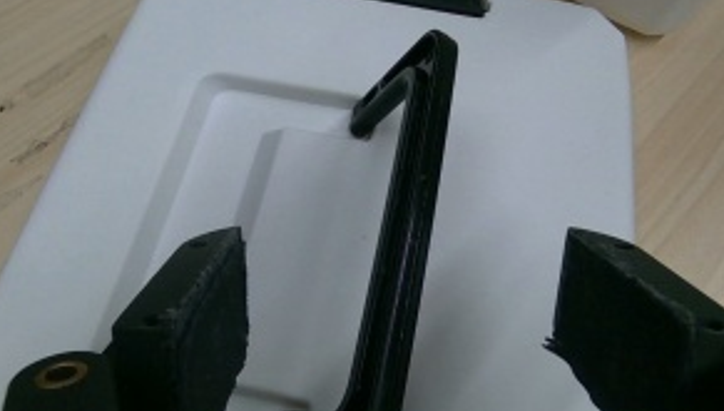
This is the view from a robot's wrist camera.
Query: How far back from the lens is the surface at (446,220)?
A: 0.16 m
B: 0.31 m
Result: A
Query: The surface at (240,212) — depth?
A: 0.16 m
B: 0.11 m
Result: A
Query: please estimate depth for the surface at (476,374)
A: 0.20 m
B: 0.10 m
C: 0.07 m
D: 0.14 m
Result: D
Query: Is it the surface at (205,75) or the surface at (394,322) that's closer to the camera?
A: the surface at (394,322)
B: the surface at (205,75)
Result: A
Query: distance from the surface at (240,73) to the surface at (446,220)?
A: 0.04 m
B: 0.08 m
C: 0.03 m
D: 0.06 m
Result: B
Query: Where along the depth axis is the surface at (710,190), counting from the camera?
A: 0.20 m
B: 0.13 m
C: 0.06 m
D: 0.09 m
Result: A
